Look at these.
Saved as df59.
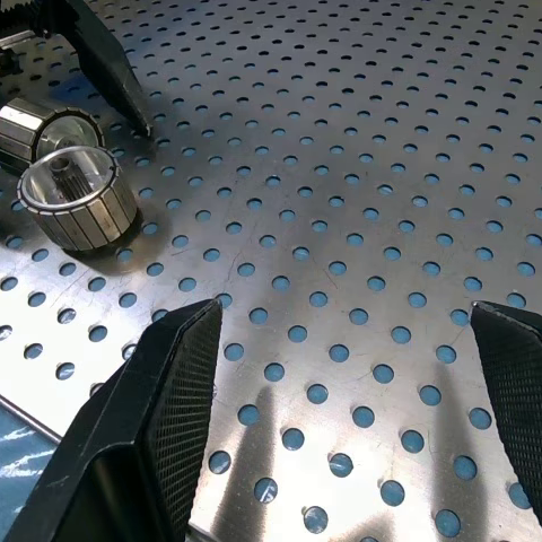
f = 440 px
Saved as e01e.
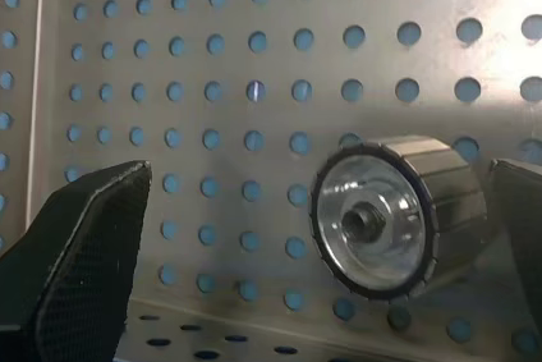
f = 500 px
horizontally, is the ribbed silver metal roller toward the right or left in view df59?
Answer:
left
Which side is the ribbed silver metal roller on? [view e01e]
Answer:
right
